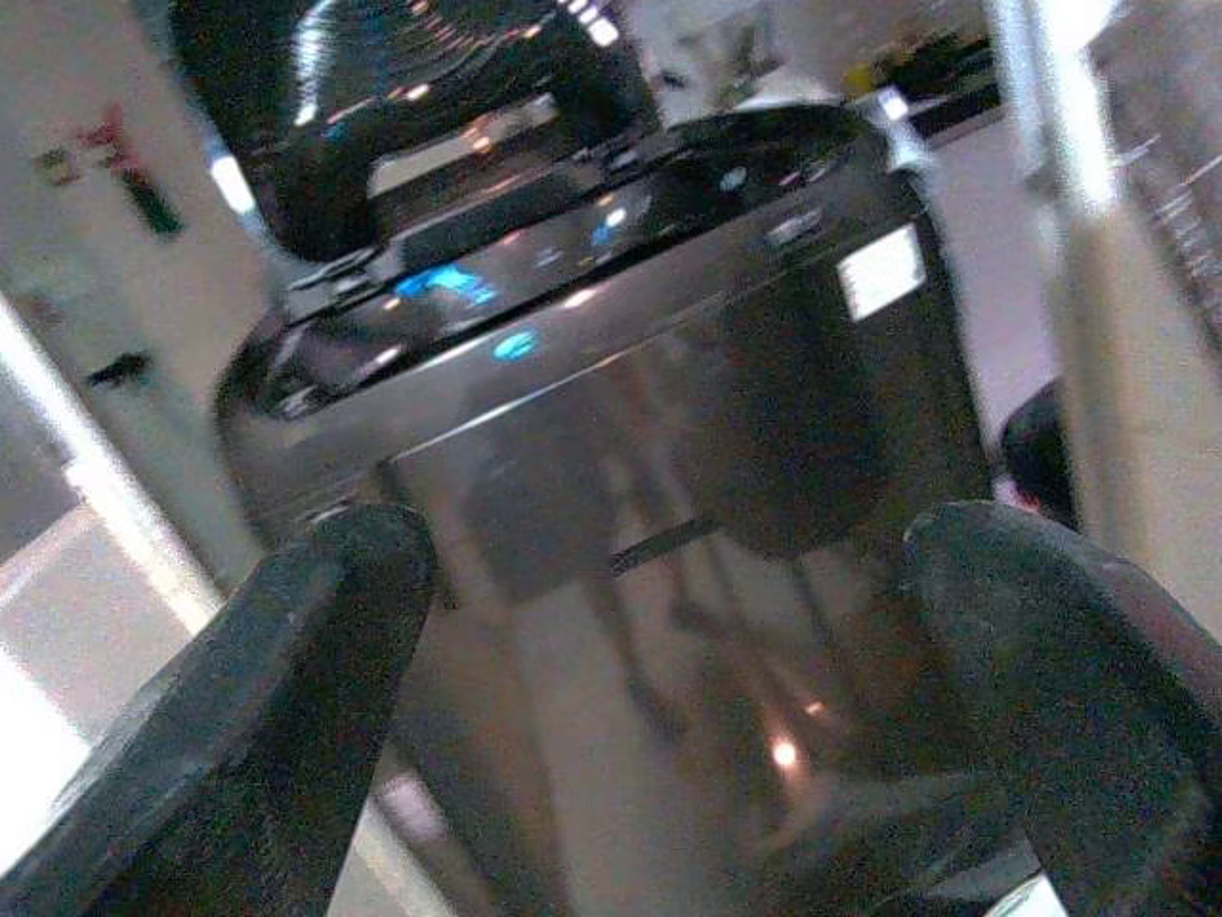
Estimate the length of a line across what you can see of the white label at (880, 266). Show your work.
Physical span ≈ 4.8 cm
Edges: (869, 244), (897, 299)
Span in pixels = √((897 − 869)² + (299 − 244)²) = 62 px
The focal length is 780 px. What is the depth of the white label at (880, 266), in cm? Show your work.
Depth = focal length × physical span ÷ span in pixels = 780 × 4.8 ÷ 62 = 60.4 cm
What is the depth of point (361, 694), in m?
0.078
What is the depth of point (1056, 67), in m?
0.526
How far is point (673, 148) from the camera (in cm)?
86.3
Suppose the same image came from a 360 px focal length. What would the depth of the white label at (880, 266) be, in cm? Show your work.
Depth = focal length × physical span ÷ span in pixels = 360 × 4.8 ÷ 62 = 27.9 cm
